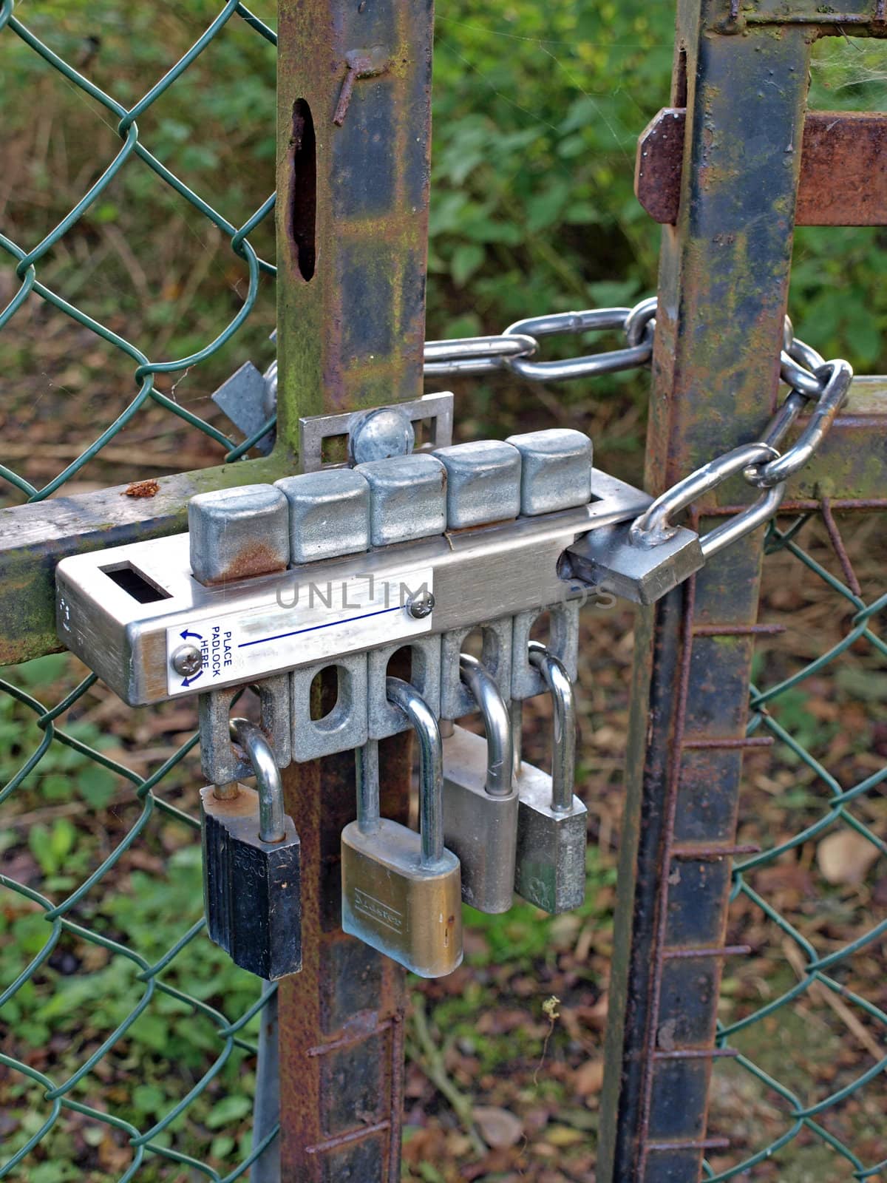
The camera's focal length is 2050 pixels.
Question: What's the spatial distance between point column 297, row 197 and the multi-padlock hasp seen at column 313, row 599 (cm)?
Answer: 16.5

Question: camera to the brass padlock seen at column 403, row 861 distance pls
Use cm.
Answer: 86.6

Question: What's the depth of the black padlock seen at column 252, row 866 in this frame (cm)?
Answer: 81.8

